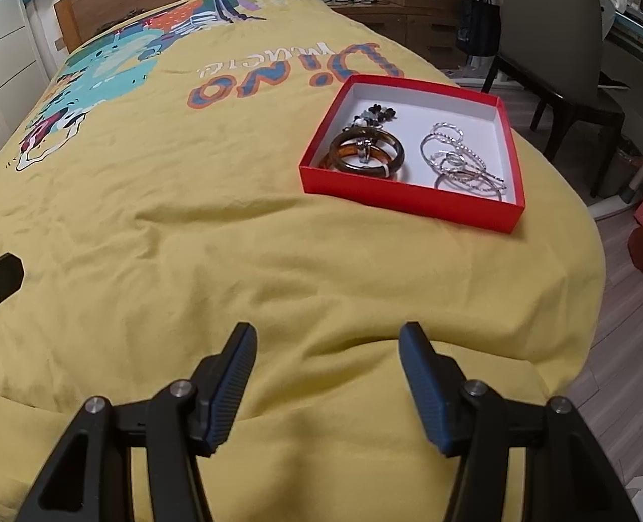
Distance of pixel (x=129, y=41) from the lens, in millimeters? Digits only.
949
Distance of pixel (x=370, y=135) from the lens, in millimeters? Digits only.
313
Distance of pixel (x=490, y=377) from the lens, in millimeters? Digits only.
167
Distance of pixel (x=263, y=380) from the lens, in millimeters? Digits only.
197
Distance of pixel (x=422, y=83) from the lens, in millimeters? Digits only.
339
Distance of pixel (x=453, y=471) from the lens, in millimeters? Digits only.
123
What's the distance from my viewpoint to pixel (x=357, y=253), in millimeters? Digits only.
244
